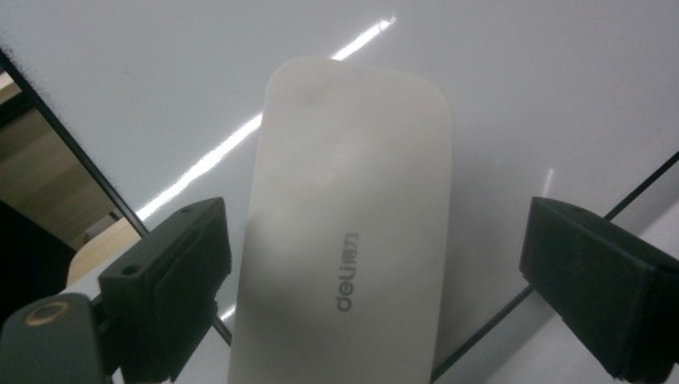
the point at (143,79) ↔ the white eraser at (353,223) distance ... 9.1 cm
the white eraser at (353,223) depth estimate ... 10.6 cm
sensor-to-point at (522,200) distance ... 14.1 cm
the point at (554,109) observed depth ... 14.5 cm
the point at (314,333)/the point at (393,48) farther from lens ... the point at (393,48)
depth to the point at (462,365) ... 15.6 cm
